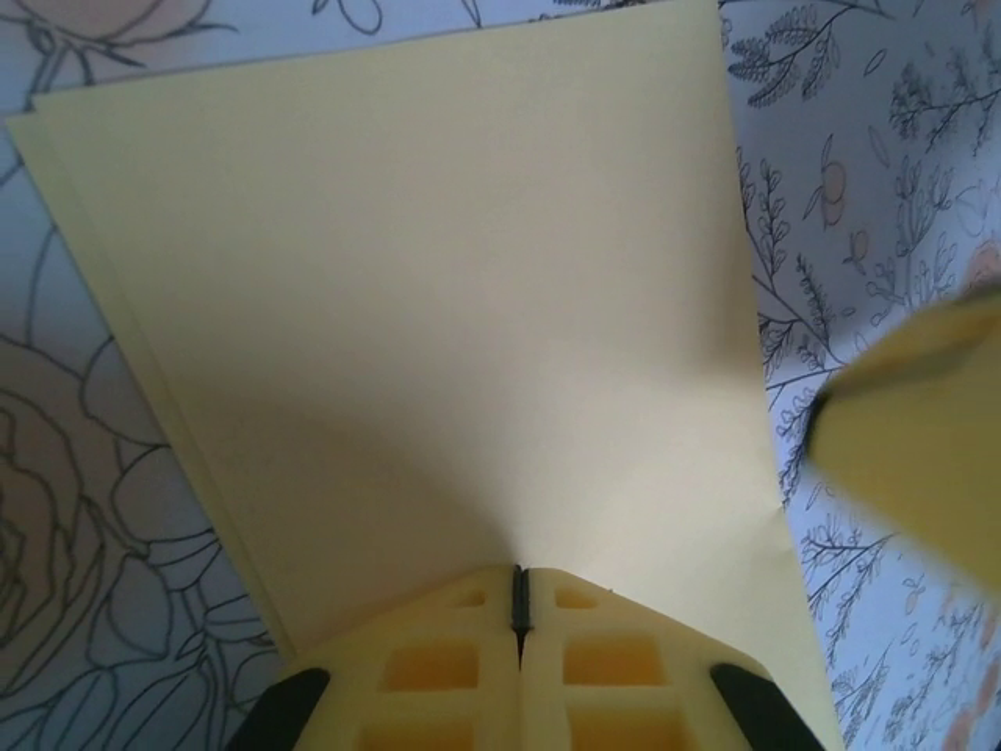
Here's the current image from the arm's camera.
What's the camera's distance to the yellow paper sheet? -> 7.7 cm.
